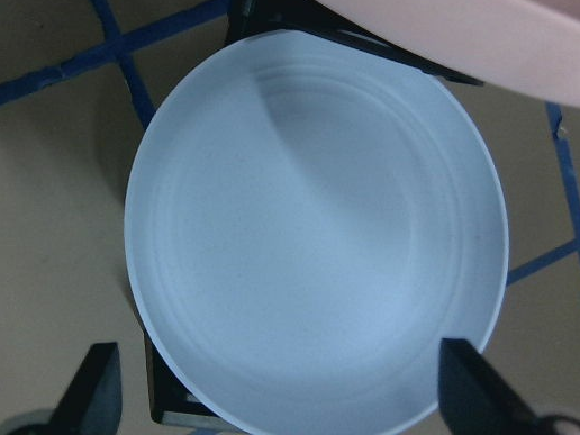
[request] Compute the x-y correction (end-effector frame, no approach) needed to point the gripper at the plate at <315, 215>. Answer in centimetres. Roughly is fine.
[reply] right 3 / up 2
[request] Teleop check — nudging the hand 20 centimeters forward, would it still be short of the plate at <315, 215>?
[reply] no
